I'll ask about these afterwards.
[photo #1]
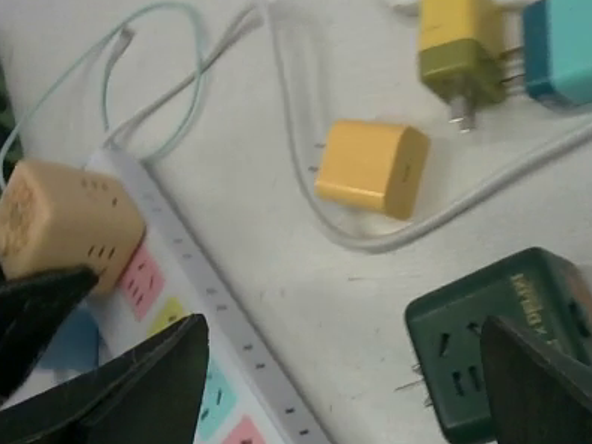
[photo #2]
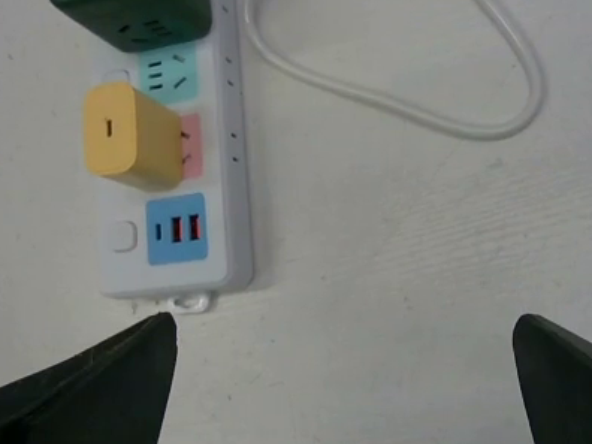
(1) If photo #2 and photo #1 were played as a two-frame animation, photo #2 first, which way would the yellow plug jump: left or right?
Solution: right
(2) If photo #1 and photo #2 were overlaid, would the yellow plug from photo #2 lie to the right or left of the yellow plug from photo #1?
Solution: left
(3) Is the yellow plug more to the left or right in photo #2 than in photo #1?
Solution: left
